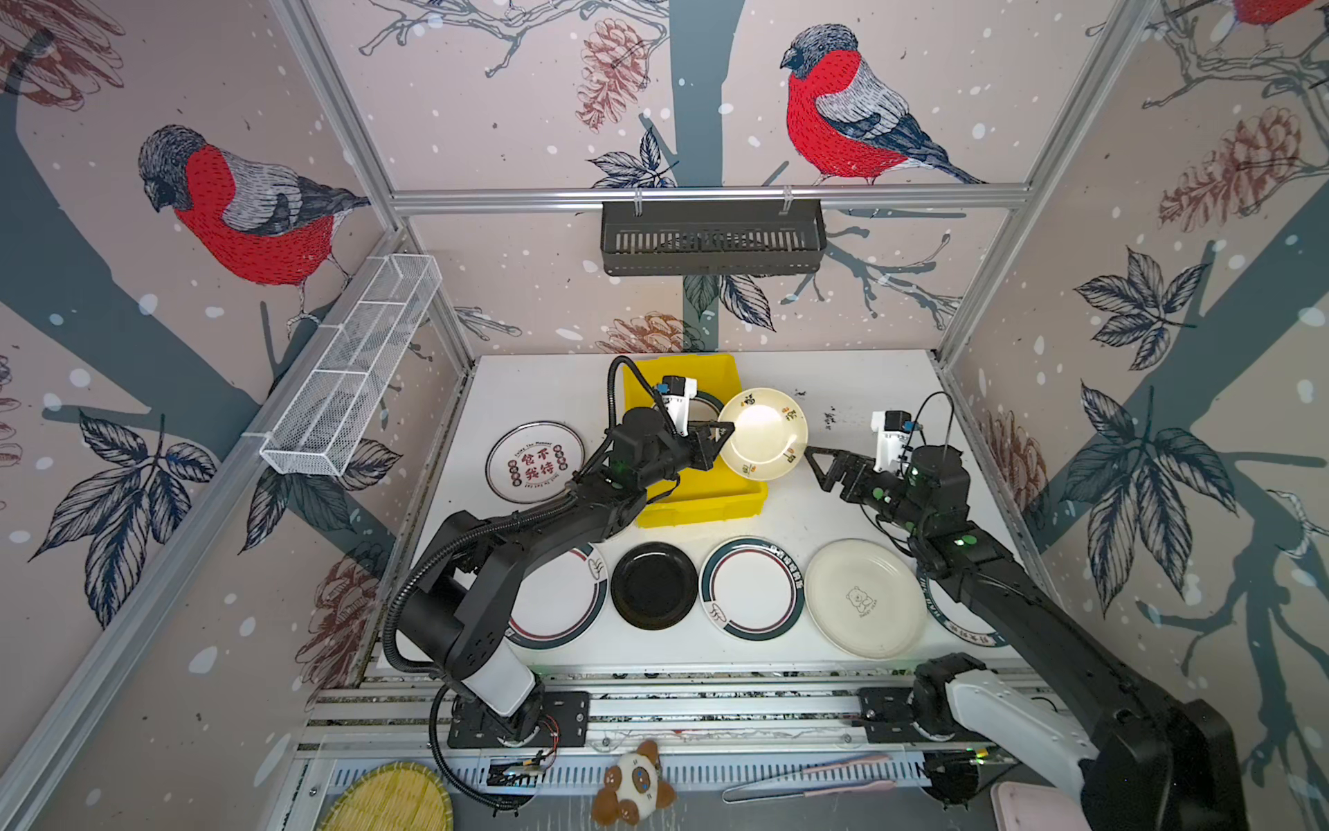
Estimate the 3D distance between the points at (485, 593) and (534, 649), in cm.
41.4
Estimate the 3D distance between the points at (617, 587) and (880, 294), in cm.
86.7
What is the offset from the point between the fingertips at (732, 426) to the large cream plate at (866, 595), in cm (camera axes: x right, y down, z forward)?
23.2, 29.2, 3.0
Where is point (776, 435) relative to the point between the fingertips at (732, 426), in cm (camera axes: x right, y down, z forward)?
7.4, 1.5, 0.1
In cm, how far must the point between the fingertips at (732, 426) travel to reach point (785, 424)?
8.9
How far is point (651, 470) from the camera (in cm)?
72.3
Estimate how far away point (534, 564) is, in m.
0.531
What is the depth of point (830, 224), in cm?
104.3
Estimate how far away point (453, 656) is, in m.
0.441
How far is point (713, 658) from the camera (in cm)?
80.7
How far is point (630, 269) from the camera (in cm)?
94.7
